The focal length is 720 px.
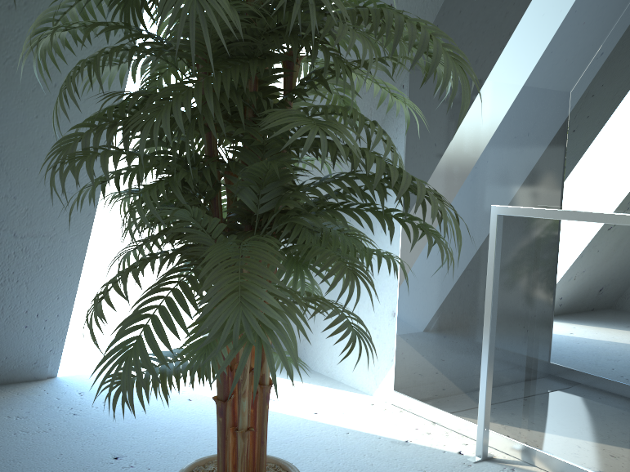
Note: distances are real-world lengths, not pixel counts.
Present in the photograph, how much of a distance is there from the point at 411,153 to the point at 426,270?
47cm

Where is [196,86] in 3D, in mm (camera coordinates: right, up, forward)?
(-216, 273, 1333)

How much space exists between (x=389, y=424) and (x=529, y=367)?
618 millimetres

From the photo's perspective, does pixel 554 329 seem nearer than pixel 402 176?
No

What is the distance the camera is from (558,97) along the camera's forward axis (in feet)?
7.57

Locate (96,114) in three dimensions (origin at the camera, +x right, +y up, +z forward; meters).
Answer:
(-0.42, 0.23, 1.41)

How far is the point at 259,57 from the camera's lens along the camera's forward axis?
5.31ft

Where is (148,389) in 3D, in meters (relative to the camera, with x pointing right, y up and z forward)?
(-0.33, -0.31, 1.43)

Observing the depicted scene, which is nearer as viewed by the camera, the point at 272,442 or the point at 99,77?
the point at 99,77

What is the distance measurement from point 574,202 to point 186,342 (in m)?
1.40

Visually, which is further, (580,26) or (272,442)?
(272,442)

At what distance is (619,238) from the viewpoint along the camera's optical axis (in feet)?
7.00

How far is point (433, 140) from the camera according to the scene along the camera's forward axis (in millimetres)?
2776

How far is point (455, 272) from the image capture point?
2689 mm

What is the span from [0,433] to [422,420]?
156 cm

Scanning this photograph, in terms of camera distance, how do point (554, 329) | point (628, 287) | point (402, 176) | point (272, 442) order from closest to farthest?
1. point (402, 176)
2. point (628, 287)
3. point (554, 329)
4. point (272, 442)

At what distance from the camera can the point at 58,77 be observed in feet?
7.38

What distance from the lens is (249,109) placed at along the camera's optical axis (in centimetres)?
152

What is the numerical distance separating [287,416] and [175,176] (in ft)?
5.38

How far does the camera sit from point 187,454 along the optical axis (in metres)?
2.39

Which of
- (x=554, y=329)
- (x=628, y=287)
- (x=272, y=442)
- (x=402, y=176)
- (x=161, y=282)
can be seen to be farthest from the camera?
(x=272, y=442)

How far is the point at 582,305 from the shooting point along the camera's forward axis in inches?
88.2

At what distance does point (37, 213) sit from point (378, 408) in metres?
1.52
